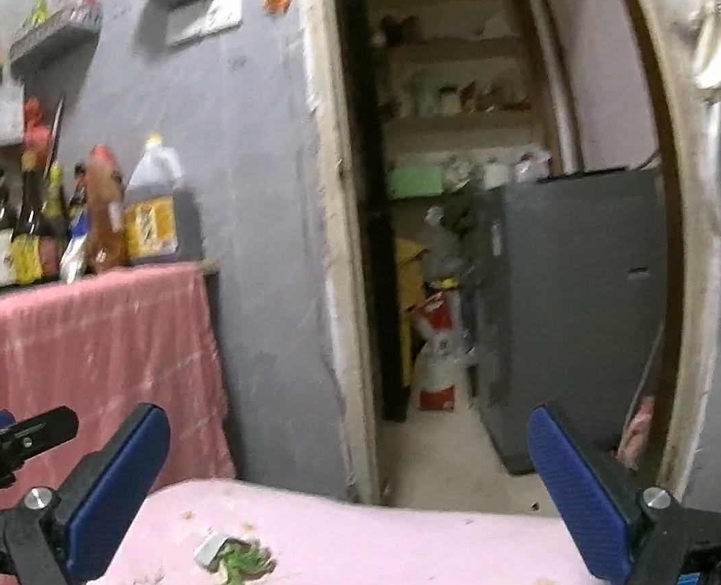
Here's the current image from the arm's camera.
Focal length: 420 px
- What is the distance between the camera and the crumpled green-and-white wrapper at pixel <232, 558>?
- ~27.9 cm.
- Need depth of the open doorway at pixel <494, 197> from the camera.
- ~104.3 cm.
- In this picture, how far from the camera is the pink-draped counter at pixel <65, 359>?
- ~36.2 cm.
- dist the surface at <156, 347> to the surface at <464, 569>?
- ~47.0 cm.
- Is the distance from the camera to the surface at <460, 257> greater than the distance to the surface at <596, 291>?
- Yes.
- Find the depth of the surface at <36, 20>.
- ~59.9 cm.
- how far the crumpled green-and-white wrapper at pixel <232, 558> from the open doorway at pixel <494, 197>
- ~100.5 cm.
